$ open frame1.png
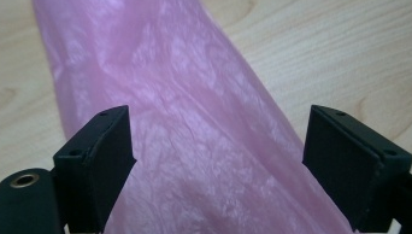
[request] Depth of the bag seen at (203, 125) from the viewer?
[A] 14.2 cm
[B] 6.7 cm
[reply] [A]
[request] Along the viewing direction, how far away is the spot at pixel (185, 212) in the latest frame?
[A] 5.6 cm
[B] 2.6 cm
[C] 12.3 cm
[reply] [C]
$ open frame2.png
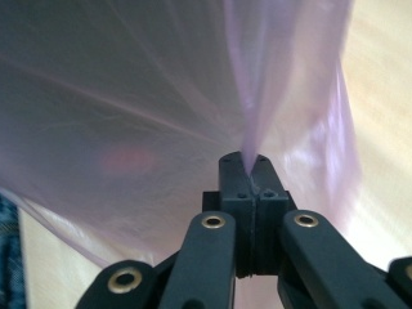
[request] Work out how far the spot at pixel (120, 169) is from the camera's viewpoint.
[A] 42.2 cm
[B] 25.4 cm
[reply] [B]
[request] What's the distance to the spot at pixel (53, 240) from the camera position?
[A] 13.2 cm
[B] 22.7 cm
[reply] [B]
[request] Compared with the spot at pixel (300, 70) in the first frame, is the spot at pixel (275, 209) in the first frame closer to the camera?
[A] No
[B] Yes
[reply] [B]
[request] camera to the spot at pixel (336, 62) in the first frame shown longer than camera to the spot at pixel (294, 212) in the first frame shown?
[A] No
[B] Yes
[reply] [B]
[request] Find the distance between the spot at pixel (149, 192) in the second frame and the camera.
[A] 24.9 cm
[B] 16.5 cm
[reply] [A]
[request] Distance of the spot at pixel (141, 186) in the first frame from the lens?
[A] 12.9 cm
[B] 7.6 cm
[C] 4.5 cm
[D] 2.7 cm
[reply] [A]
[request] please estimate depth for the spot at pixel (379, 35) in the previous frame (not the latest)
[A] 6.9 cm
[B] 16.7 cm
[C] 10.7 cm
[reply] [B]
